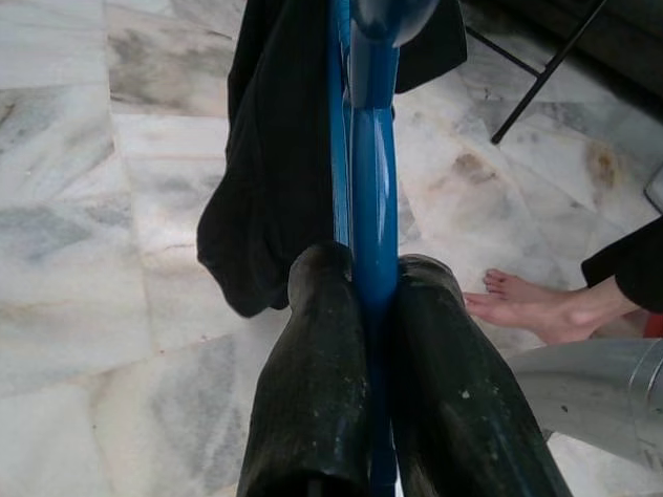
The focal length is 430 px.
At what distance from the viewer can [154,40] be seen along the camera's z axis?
1.078 metres

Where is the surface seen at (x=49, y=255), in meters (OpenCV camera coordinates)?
(-0.528, 0.013, 0.801)

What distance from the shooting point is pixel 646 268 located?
2.092 feet

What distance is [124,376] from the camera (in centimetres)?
73.9

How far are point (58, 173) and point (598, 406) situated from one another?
0.986m

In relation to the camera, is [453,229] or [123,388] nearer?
[123,388]

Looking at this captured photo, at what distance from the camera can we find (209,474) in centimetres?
70.7

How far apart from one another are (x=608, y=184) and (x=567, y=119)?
235 millimetres

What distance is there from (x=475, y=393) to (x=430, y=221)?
3.189 ft

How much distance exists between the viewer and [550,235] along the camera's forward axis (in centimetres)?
105.2

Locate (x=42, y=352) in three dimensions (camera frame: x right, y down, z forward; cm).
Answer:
(-49.4, 17.9, 73.1)

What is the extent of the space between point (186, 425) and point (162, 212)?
418 mm

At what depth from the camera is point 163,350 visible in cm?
77.0

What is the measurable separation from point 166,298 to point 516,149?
967 millimetres

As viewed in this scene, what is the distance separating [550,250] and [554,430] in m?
0.730

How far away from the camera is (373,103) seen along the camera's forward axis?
0.078 metres

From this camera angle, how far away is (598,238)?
3.525ft

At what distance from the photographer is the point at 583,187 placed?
3.765ft

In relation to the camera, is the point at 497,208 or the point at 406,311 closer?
the point at 406,311

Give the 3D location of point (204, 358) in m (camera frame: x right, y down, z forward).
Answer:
(-0.232, 0.200, 0.779)

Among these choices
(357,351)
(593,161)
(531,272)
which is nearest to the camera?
(357,351)

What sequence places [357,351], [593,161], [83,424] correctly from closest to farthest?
[357,351] → [83,424] → [593,161]

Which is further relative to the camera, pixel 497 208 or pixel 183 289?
pixel 497 208
